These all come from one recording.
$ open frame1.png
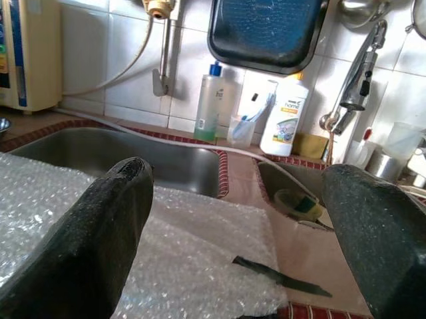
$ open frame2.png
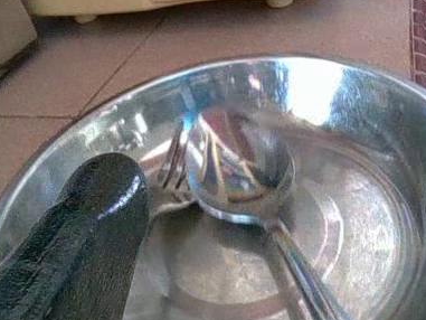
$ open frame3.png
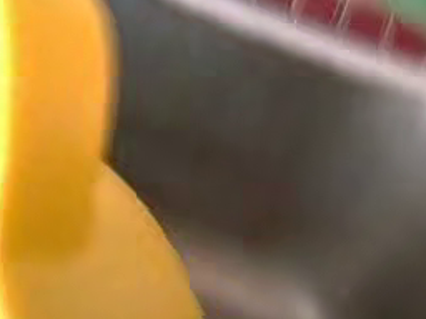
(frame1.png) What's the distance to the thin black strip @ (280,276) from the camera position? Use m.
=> 0.292
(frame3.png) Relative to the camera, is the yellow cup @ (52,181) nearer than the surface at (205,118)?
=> yes
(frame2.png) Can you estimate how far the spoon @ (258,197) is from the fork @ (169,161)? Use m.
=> 0.043
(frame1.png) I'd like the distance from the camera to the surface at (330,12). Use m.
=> 0.680
